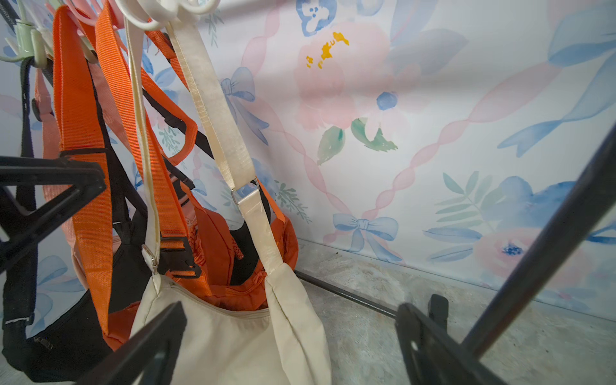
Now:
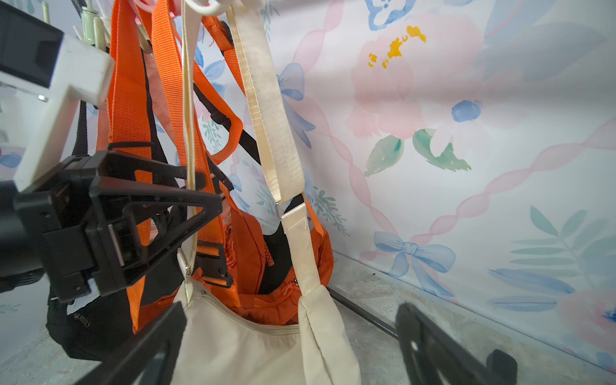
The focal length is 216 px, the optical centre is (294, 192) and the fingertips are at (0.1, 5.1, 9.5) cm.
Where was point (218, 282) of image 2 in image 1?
[186, 274]
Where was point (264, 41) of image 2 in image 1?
[204, 50]
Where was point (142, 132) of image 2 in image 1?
[94, 139]
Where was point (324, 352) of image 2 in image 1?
[292, 320]
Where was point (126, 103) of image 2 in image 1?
[75, 111]
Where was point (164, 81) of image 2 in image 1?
[113, 88]
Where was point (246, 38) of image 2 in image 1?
[186, 48]
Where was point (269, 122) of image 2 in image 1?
[215, 119]
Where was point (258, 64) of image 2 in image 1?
[200, 69]
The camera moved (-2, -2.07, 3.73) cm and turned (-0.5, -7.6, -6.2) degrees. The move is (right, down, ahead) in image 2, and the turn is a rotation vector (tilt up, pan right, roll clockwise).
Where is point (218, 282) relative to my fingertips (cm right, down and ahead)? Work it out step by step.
In image 1: (186, 274)
Lens distortion: small
Corrected for the turn = (186, 274) rotated by (0.5, 7.6, 6.2) degrees = (213, 257)
Disparity in y = 257 − 282 = -25 px
Pixels from centre = 257 − 192 = 65 px
Depth = (focal length × move down − pixels from centre × move ahead) ÷ disparity = (216 × (-2.07) − 65 × 3.73) ÷ (-25) = (-447.12 − 242.45) ÷ (-25) = -689.57 ÷ (-25) = 27.6 cm
Right of the camera ≈ -9.7 cm
Down from the camera ≈ 10.8 cm
From the fingertips = (right, down, depth) − fingertips = (-9.7, 10.8, 27.6) − (0.1, 5.1, 9.5) = (-9.8, 5.7, 18.1) cm
Between the fingers? no
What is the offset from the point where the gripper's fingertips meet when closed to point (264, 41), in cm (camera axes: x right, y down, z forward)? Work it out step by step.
In image 1: (204, 50)
Lens distortion: small, but non-square pixels can throw off triangulation
Depth ≈ 16.7 cm
Right of the camera ≈ -2.3 cm
Down from the camera ≈ -10.9 cm
From the fingertips = (right, down, depth) − fingertips = (-2.3, -10.9, 16.7) − (0.1, 5.1, 9.5) = (-2.4, -16.0, 7.2) cm
Between the fingers? no
